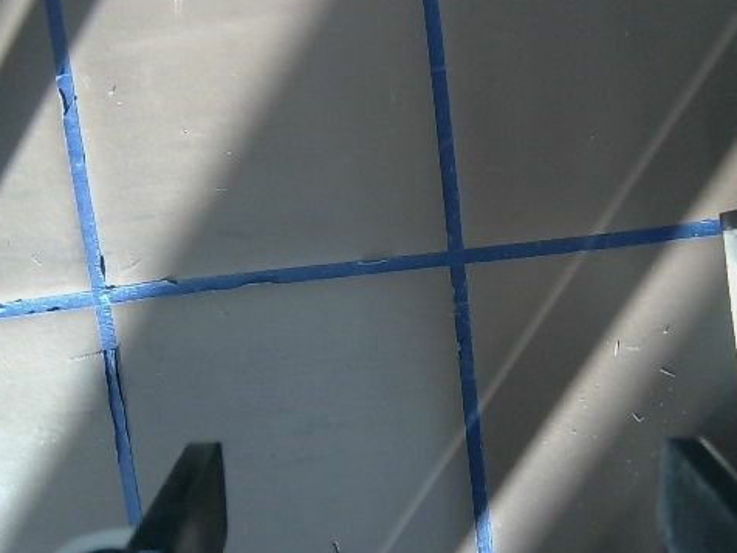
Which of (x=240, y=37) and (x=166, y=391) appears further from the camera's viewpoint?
(x=166, y=391)

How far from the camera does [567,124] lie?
0.454 m

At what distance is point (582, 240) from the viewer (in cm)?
46.2

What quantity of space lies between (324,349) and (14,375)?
21.2cm

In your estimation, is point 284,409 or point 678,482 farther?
point 284,409

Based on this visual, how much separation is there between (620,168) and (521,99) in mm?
76

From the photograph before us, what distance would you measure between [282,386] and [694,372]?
271mm

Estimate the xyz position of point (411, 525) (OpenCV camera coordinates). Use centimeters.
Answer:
(2.9, 17.0, 49.3)

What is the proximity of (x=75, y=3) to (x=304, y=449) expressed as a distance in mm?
326

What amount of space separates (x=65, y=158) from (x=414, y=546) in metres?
0.348

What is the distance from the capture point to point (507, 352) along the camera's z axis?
474mm

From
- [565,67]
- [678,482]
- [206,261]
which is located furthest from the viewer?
[206,261]

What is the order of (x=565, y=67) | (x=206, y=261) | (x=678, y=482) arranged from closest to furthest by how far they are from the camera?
(x=678, y=482)
(x=565, y=67)
(x=206, y=261)

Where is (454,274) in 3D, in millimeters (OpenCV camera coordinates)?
(56, -1, 471)

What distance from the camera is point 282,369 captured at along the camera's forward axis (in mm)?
486

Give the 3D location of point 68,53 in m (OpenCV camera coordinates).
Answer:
(-0.193, -0.144, 0.472)

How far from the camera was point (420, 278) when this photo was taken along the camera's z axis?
18.61 inches

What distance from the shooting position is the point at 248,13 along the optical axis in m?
0.461

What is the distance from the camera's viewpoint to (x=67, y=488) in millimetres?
507

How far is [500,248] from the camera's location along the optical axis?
0.467 metres

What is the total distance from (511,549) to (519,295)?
17.4 cm

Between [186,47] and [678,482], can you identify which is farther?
[186,47]

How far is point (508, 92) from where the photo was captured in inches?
17.90
